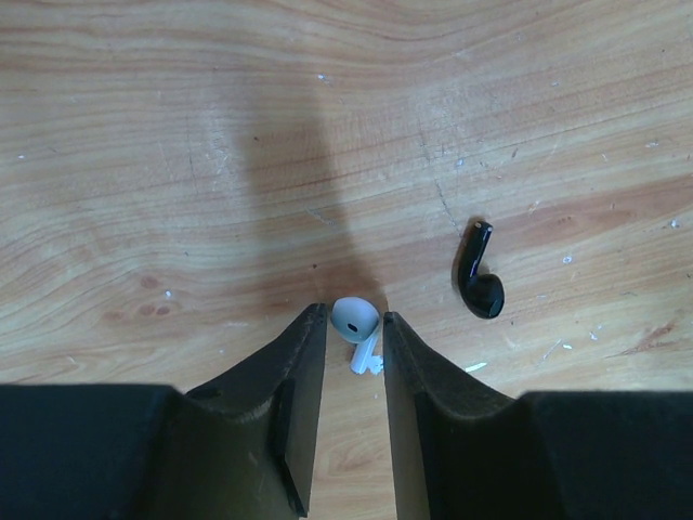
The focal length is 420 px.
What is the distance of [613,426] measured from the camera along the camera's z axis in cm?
3.2

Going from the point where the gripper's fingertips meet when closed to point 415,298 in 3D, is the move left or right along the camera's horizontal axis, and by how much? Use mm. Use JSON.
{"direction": "right", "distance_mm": 23}

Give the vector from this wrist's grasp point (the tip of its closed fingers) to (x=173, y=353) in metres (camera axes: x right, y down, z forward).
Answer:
(-0.064, 0.014, 0.004)

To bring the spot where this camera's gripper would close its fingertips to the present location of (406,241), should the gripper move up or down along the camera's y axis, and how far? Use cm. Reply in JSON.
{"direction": "up", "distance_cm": 2.6}

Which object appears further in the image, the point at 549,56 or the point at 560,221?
the point at 560,221

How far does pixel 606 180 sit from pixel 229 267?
0.13 metres

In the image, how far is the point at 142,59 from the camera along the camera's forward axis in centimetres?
11.2

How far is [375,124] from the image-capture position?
12.5 centimetres

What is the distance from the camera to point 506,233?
0.14 metres

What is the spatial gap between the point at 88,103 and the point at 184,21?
0.116ft

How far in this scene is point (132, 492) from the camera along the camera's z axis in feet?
0.10

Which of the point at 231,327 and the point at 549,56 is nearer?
the point at 549,56

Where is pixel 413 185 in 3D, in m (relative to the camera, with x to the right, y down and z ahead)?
(0.019, -0.025, 0.134)

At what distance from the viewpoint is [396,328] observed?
0.387 ft

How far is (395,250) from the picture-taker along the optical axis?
14.4cm

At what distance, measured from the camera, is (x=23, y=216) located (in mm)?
127

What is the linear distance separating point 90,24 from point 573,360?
199 mm

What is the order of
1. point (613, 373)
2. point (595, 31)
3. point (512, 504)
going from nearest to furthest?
point (512, 504)
point (595, 31)
point (613, 373)

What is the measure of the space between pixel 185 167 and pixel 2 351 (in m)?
0.10

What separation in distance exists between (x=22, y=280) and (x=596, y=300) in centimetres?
20.2

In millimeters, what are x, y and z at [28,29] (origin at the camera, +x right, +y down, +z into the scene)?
(-83, -60, 107)

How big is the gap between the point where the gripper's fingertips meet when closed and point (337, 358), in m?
0.02

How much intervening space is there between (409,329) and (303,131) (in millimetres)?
65

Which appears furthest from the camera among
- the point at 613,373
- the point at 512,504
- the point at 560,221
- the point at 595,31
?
the point at 613,373

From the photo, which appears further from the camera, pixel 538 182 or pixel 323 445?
pixel 323 445

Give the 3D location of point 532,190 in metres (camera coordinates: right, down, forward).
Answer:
(0.059, -0.024, 0.139)

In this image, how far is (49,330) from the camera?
0.14m
